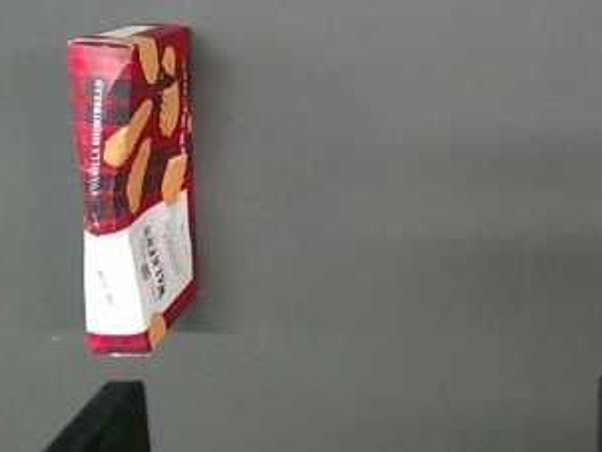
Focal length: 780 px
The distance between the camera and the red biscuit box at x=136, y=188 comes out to 19 inches.
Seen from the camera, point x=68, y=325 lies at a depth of 25 inches.
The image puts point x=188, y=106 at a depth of 22 inches.
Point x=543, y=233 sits 22 inches from the camera.
